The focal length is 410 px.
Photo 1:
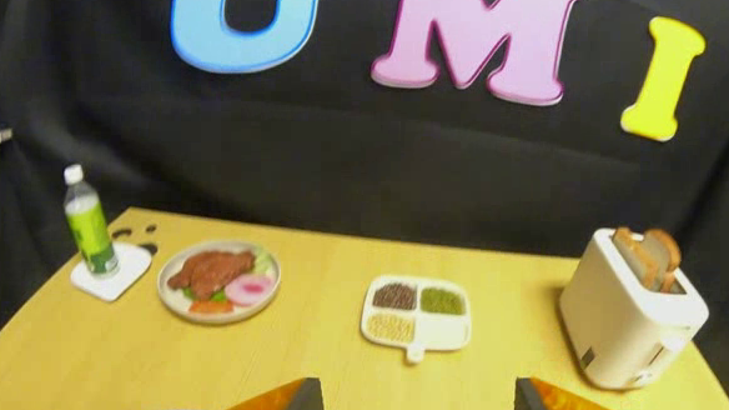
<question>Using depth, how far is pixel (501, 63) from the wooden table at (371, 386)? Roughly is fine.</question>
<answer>Best guess: 64 cm.</answer>
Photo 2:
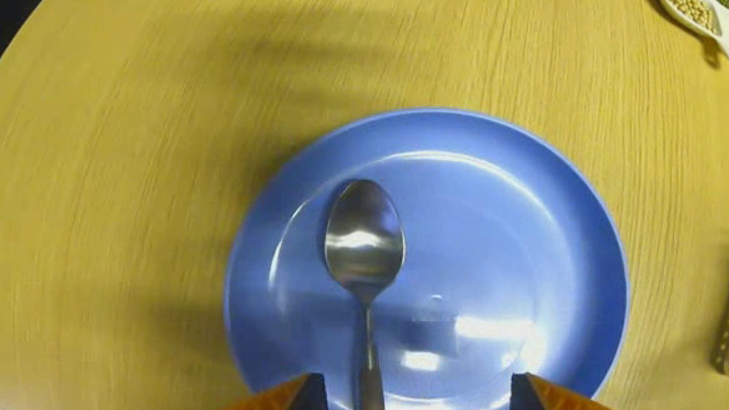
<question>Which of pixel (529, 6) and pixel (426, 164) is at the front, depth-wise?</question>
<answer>Pixel (426, 164) is the nearer one.</answer>
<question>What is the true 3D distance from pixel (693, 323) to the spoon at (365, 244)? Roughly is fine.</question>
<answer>It's about 24 cm.</answer>
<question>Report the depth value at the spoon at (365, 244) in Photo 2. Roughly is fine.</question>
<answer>Somewhere near 20 cm.</answer>
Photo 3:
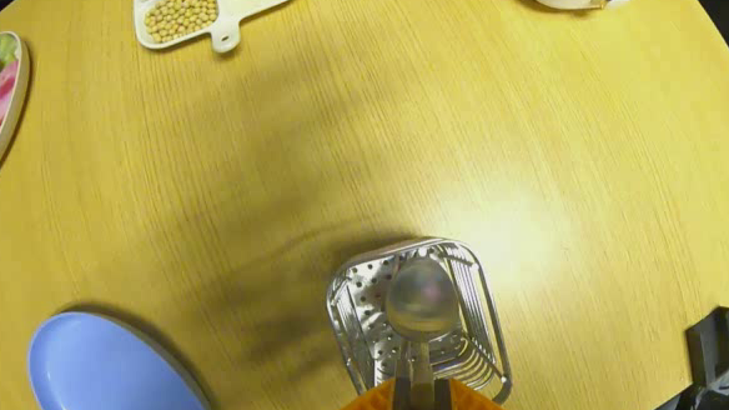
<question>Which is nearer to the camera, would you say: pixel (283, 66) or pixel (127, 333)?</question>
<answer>It's pixel (127, 333).</answer>
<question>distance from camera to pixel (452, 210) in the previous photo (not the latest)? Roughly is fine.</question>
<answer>The camera is 21 cm from pixel (452, 210) in the previous photo (not the latest).</answer>
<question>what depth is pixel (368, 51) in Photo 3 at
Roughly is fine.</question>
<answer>Depth: 31 cm.</answer>
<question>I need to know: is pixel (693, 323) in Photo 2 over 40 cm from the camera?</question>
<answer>Nope</answer>
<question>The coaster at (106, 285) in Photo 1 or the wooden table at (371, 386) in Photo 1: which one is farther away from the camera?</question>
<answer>The coaster, I'd say.</answer>
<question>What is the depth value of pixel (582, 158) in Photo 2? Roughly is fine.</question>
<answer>23 cm or so.</answer>
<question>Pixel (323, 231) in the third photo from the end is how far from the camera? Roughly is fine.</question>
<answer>About 88 cm from the camera.</answer>
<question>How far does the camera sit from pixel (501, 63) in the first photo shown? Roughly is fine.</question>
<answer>It's roughly 68 cm from the lens.</answer>
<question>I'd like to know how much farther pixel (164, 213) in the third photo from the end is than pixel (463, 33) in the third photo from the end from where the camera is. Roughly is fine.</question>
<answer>Roughly 23 cm.</answer>
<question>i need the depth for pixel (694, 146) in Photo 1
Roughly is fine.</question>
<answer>71 cm, roughly.</answer>
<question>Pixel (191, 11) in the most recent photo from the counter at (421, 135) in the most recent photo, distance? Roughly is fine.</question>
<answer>My estimate is 24 cm.</answer>
